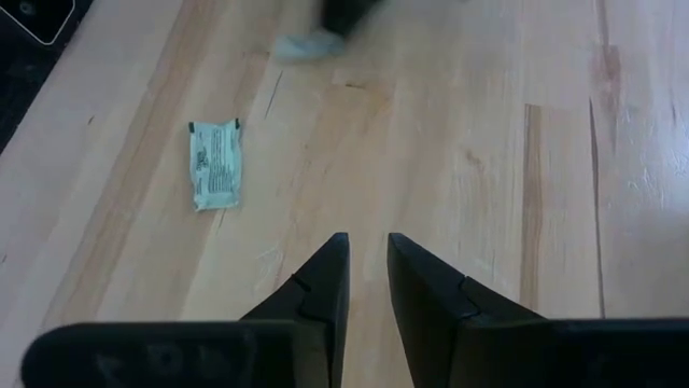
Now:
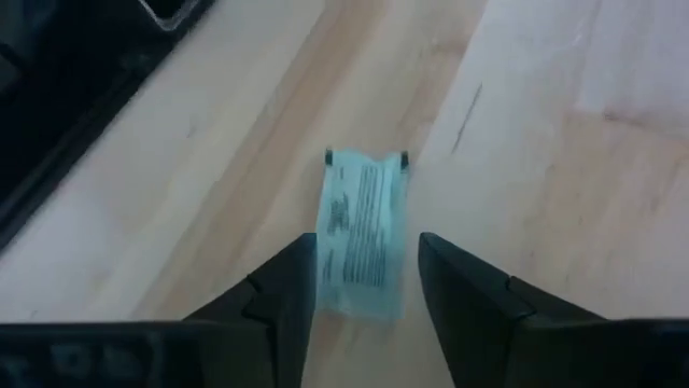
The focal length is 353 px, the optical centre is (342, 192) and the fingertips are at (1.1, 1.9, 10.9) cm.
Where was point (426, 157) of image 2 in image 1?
[250, 121]
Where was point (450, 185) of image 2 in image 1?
[265, 134]
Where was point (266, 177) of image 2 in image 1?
[152, 144]
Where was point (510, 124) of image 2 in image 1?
[297, 95]
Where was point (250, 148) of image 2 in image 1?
[137, 127]
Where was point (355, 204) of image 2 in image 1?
[210, 151]
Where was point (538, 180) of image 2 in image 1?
[311, 124]
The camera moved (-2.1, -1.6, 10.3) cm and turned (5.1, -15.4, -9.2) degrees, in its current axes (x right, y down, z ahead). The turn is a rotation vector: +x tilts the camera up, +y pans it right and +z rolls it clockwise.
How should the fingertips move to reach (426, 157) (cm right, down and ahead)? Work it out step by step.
In image 1: (250, 121)
Lens distortion: small
Corrected for the turn = (250, 121) rotated by (-5.1, 15.4, 9.2) degrees = (357, 149)
Disparity in x = 357 − 426 = -69 px
Pixels from centre = 357 − 342 = 15 px
Depth = (focal length × move right − pixels from centre × move ahead) / disparity = (353 × (-2.1) − 15 × 10.3) / (-69) = (-741.3 − 154.5) / (-69) = -895.8 / (-69) = 13.0 cm
Right of the camera = (x − centre x) × depth / focal length = (426 − 342) × 13.0 / 353 = 3.1 cm
Down from the camera = (y − centre y) × depth / focal length = (157 − 192) × 13.0 / 353 = -1.3 cm
Offset = (right, down, depth) − fingertips = (3.1, -1.3, 13.0) − (1.1, 1.9, 10.9) = (2.0, -3.2, 2.1) cm
If I closed now, would that point be between the fingertips? no
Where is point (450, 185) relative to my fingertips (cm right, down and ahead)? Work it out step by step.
In image 1: (265, 134)
Lens distortion: small
Corrected for the turn = (265, 134) rotated by (-5.1, 15.4, 9.2) degrees = (368, 163)
Disparity in x = 368 − 450 = -82 px
Pixels from centre = 368 − 342 = 26 px
Depth = (focal length × move right − pixels from centre × move ahead) / disparity = (353 × (-2.1) − 26 × 10.3) / (-82) = (-741.3 − 267.8) / (-82) = -1009.1 / (-82) = 12.3 cm
Right of the camera = (x − centre x) × depth / focal length = (450 − 342) × 12.3 / 353 = 3.8 cm
Down from the camera = (y − centre y) × depth / focal length = (185 − 192) × 12.3 / 353 = -0.2 cm
Offset = (right, down, depth) − fingertips = (3.8, -0.2, 12.3) − (1.1, 1.9, 10.9) = (2.7, -2.1, 1.4) cm
If I closed now, would that point be between the fingertips? no
